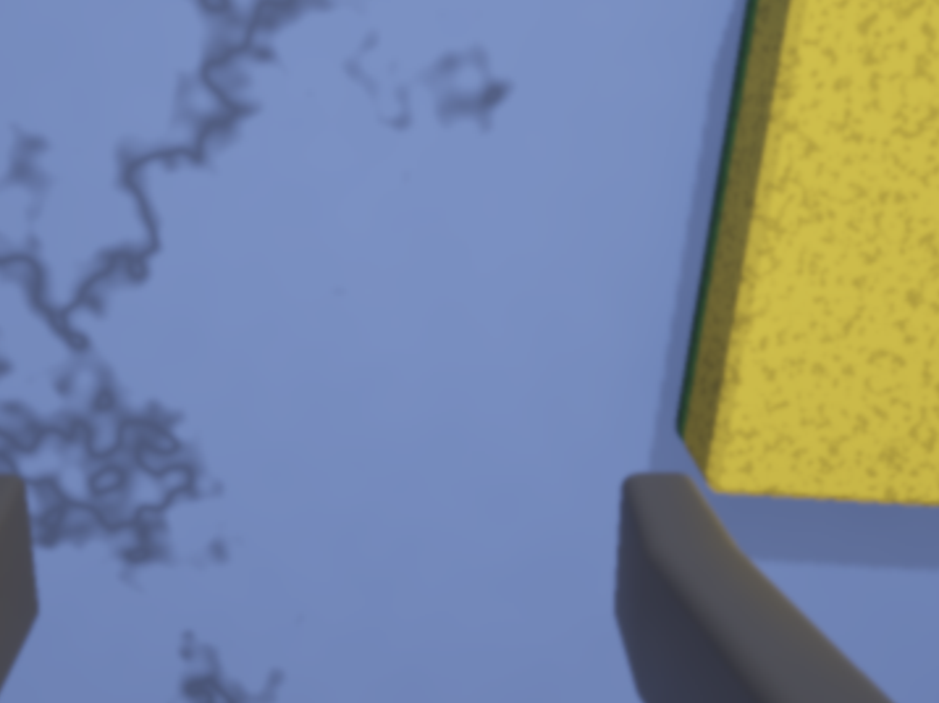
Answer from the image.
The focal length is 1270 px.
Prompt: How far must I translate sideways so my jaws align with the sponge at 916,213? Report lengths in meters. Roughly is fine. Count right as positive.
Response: +0.10

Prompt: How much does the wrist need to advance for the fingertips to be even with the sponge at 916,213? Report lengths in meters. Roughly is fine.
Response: 0.07

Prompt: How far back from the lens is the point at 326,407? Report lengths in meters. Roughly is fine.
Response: 0.25

